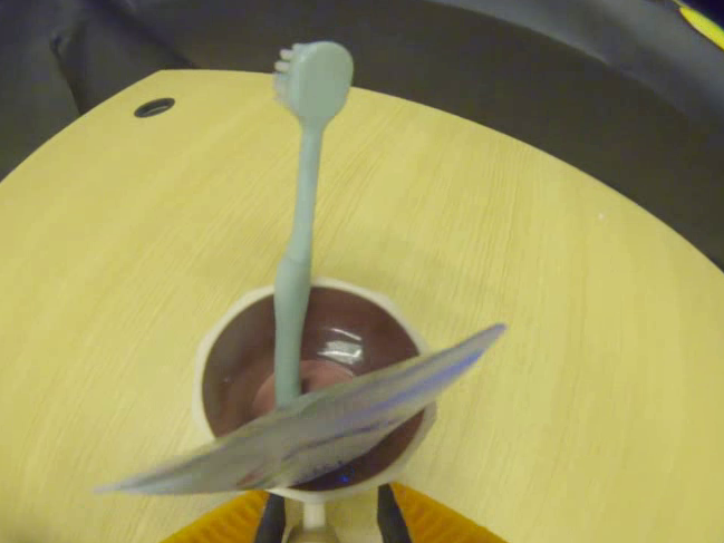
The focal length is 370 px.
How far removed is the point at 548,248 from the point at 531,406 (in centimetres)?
17.5

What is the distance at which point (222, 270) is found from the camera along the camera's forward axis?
0.251m

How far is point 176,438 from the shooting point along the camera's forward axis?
7.05 inches

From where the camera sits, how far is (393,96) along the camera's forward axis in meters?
0.426

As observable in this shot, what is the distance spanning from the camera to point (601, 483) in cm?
18.9

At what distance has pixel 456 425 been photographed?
20.9 centimetres

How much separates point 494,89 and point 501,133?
79mm

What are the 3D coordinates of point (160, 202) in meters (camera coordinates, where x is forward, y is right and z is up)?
(0.284, -0.178, 0.078)

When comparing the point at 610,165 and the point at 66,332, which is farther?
the point at 610,165

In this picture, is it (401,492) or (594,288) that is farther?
(594,288)

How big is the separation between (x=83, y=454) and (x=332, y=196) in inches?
11.98

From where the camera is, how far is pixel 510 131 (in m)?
0.416

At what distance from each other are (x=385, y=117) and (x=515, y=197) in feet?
0.599

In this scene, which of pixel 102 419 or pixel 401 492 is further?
pixel 102 419

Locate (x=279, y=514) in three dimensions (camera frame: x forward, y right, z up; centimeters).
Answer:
(10.2, -3.0, -10.1)

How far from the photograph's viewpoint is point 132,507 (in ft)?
0.474

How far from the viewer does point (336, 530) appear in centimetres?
15.9
